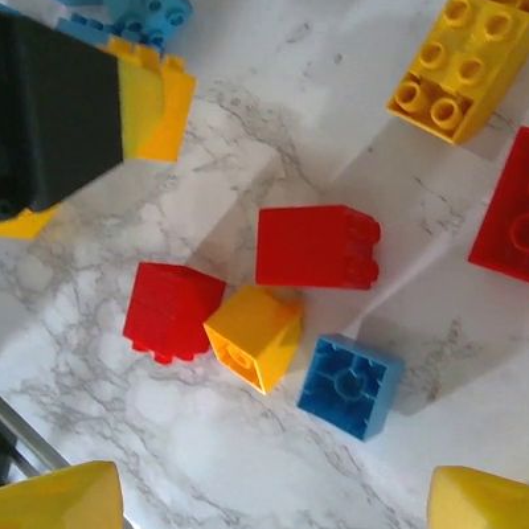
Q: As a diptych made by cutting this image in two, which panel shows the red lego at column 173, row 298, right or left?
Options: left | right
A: left
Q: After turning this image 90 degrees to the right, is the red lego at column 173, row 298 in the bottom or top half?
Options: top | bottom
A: top
